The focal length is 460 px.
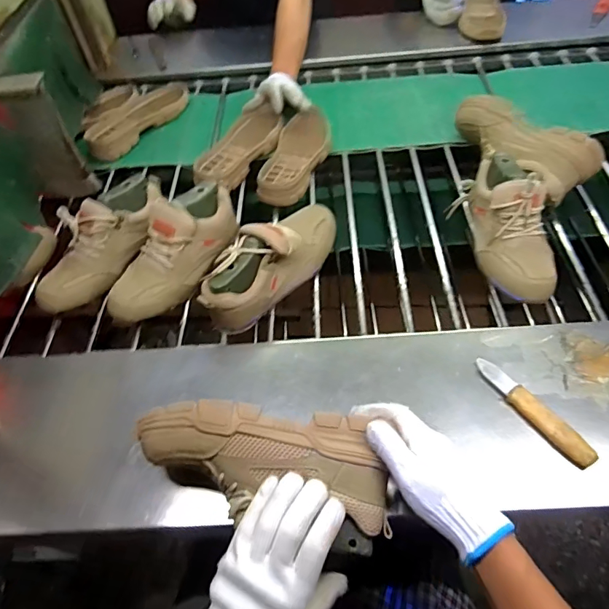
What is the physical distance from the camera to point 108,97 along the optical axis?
1.062 metres

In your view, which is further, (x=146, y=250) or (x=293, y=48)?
(x=293, y=48)

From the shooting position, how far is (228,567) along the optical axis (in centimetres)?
41.5

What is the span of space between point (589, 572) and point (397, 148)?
1.051 meters

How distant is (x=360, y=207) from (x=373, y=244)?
108 mm

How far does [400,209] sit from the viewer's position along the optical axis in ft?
4.153

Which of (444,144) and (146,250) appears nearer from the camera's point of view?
(146,250)

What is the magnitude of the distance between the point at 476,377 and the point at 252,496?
317 millimetres

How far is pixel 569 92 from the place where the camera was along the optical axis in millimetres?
1037

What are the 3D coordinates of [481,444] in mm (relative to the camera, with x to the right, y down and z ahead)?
(206, 163, 533)

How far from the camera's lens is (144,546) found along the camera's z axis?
106.0 cm

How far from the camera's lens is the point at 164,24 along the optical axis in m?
1.238

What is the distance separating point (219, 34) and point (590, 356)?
1232 millimetres

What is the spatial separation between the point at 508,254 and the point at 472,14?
79.7 cm

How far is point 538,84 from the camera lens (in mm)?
1065

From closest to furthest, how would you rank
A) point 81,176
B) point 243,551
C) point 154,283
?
1. point 243,551
2. point 154,283
3. point 81,176

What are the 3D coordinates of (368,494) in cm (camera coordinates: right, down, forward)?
(6.3, 18.7, 45.1)

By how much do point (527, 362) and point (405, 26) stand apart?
1.224m

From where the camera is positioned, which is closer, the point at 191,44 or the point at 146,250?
the point at 146,250

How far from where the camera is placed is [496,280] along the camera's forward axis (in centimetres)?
68.2

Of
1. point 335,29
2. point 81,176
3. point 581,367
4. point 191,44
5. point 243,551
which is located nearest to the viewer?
point 243,551

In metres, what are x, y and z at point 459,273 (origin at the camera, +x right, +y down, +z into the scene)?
(0.389, -0.078, 1.151)

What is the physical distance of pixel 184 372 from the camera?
24.41 inches
